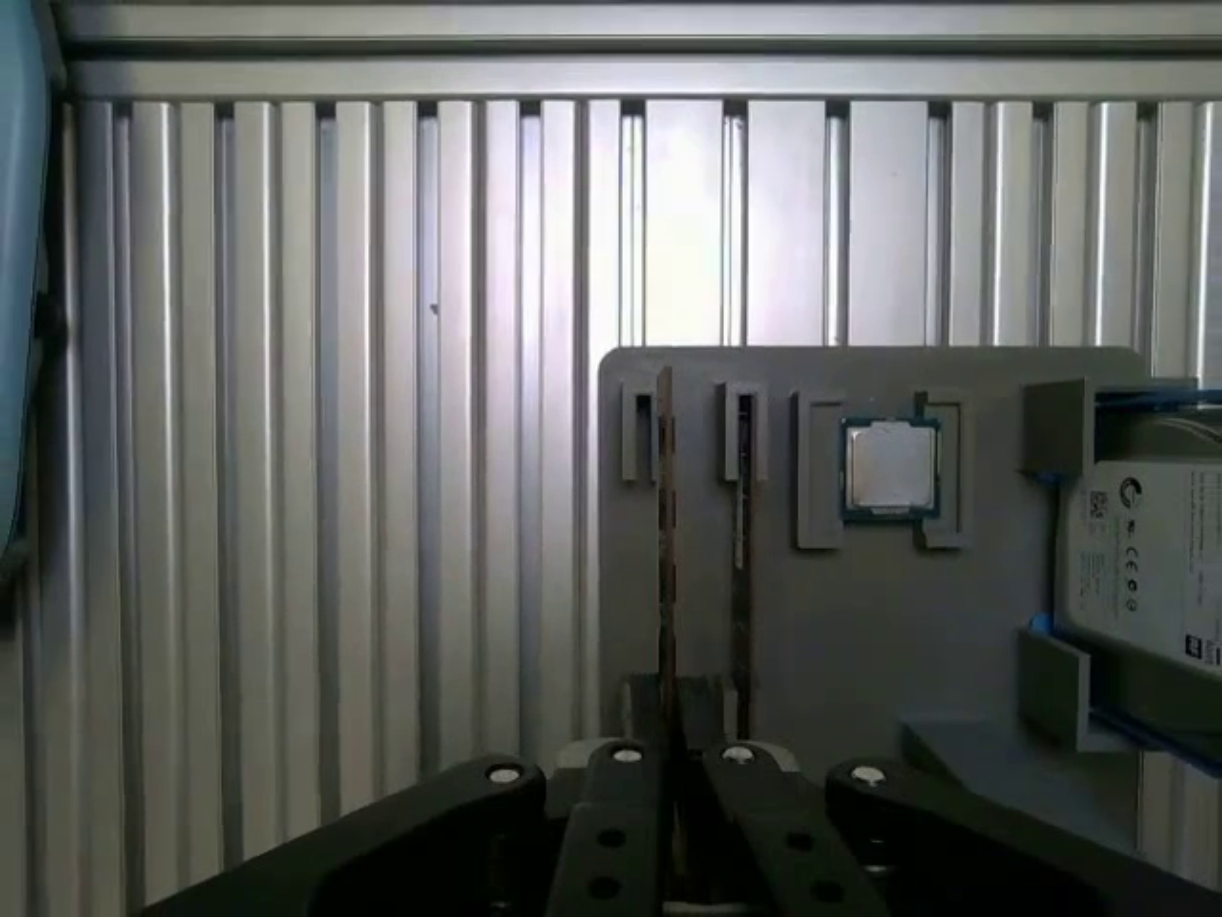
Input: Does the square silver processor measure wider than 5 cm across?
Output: No.
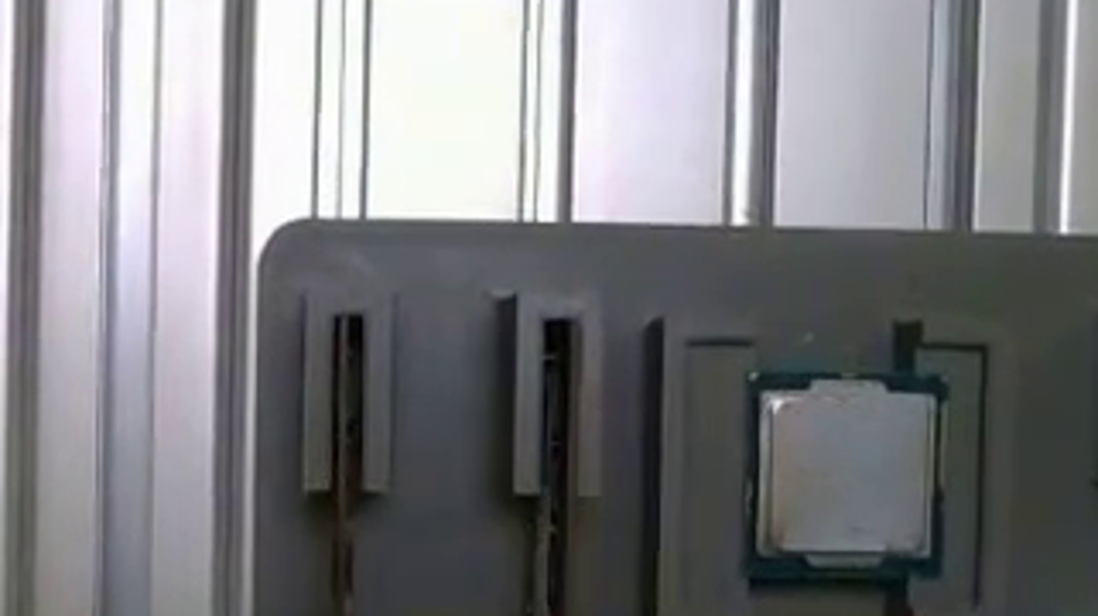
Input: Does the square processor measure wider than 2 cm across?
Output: Yes.
